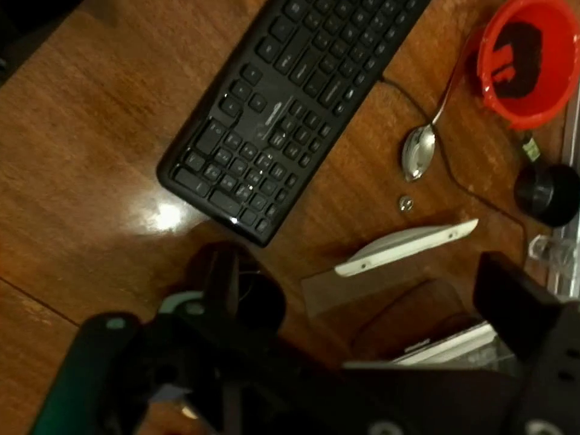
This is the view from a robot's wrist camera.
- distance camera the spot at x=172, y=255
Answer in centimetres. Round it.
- 46 centimetres.
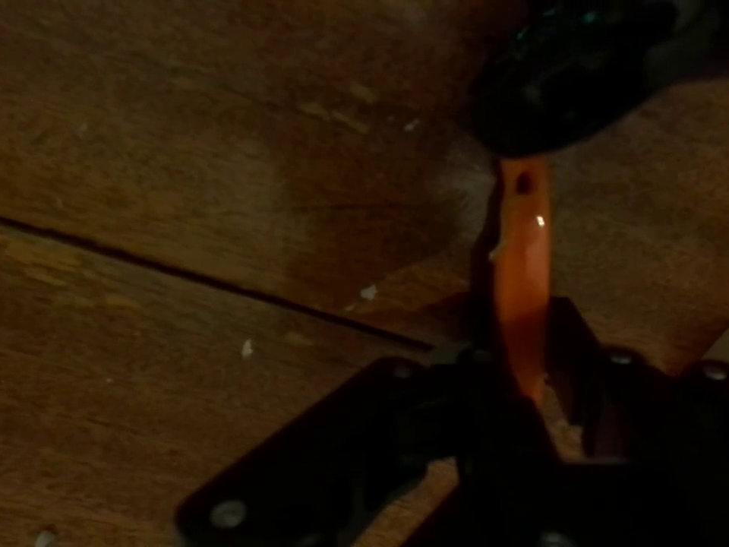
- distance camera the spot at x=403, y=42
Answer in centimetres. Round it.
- 15 centimetres.
